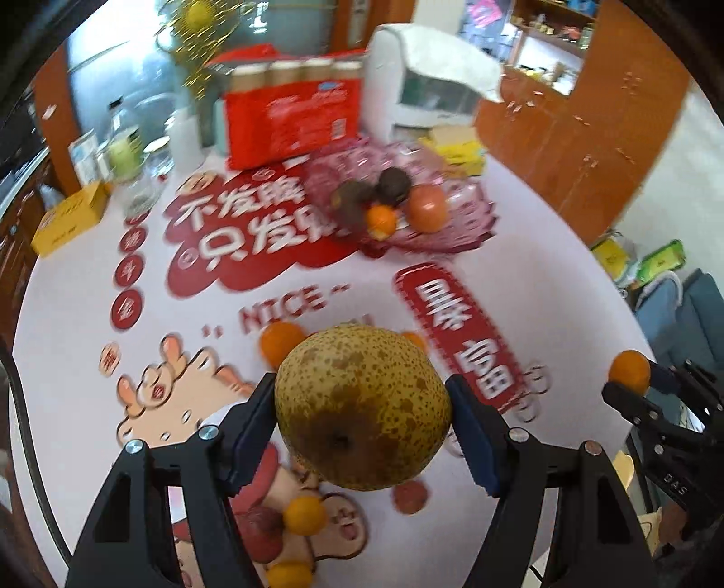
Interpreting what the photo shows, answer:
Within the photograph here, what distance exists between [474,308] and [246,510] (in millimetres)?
325

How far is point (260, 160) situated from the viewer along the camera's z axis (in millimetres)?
410

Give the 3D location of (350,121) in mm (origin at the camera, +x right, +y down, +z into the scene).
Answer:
(-19, -368, 465)

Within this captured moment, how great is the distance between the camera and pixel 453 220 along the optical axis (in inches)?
14.59

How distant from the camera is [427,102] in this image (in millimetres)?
442

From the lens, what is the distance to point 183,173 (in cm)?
40.2

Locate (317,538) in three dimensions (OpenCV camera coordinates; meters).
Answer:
(-0.035, 0.190, 0.168)

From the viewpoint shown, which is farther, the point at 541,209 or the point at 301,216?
the point at 541,209

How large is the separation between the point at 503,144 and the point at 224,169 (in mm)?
2026

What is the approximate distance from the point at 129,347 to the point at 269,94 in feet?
1.327

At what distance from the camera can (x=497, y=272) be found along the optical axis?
1.201 feet

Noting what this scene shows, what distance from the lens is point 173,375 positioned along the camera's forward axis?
0.223m

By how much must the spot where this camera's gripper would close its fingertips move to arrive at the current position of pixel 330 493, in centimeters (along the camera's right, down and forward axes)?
(-2.4, 12.1, 6.3)

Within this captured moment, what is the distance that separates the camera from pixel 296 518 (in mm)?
158

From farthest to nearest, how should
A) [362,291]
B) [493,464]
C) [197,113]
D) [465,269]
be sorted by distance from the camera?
[197,113] > [465,269] > [362,291] > [493,464]

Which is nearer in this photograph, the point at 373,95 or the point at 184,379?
the point at 184,379

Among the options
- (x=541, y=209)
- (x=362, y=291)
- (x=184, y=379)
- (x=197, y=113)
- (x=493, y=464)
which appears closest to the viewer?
(x=493, y=464)

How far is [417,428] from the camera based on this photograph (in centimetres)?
8.0

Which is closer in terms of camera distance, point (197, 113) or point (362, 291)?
point (362, 291)

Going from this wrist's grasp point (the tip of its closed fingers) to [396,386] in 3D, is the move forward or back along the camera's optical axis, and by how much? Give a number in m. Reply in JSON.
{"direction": "back", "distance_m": 0.048}

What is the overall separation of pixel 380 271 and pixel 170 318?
250mm

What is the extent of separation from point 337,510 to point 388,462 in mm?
163

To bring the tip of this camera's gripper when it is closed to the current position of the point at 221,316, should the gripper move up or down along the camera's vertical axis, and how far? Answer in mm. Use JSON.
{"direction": "up", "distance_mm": 24}

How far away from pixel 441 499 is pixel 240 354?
0.232 meters

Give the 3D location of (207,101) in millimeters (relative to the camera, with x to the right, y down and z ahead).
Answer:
(-323, -436, 402)

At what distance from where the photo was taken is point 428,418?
0.269 ft

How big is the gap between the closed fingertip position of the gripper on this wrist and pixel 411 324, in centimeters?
17.6
